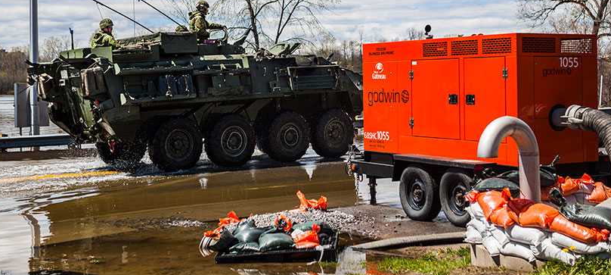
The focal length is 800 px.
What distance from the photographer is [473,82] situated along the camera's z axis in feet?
32.7

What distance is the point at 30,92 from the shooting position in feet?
69.8

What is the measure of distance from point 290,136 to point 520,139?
35.9 ft

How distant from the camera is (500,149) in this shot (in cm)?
973

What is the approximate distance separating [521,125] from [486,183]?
2.55 feet

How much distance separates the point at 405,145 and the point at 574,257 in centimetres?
482

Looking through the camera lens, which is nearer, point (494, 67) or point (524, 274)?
point (524, 274)

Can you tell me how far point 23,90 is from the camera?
2147 centimetres

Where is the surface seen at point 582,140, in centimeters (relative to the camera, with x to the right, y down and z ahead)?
(343, 4, 995)

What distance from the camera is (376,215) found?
35.4 ft

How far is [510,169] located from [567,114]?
3.05 ft

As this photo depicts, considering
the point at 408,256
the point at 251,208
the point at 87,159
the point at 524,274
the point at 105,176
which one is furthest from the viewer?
the point at 87,159

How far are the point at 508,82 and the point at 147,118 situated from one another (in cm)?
927

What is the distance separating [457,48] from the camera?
10.2 meters

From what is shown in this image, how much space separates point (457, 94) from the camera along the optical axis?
33.5 ft

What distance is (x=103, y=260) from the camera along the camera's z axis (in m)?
8.44

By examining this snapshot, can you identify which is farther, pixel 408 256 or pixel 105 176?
pixel 105 176

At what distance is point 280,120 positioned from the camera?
58.8ft

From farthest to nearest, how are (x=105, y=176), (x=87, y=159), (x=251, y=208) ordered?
(x=87, y=159)
(x=105, y=176)
(x=251, y=208)

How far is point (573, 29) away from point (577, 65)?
70.5 feet

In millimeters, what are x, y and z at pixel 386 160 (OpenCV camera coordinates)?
(1162, 324, 11485)

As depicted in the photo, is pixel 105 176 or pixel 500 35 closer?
pixel 500 35

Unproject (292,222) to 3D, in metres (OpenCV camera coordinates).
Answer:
(-0.15, 0.98, 9.33)
